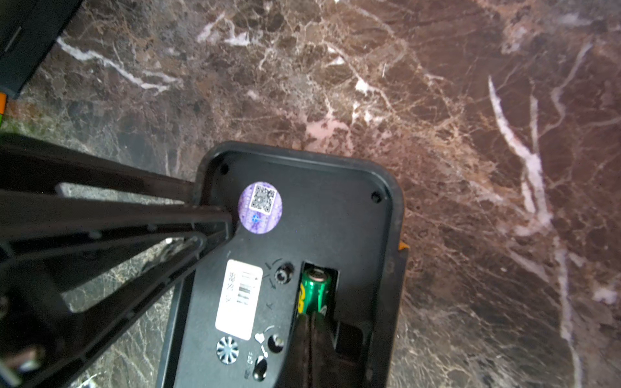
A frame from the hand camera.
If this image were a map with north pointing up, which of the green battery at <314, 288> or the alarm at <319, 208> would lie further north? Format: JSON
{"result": "the alarm"}
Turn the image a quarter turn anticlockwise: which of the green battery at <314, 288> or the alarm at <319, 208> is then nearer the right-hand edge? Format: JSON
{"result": "the green battery"}
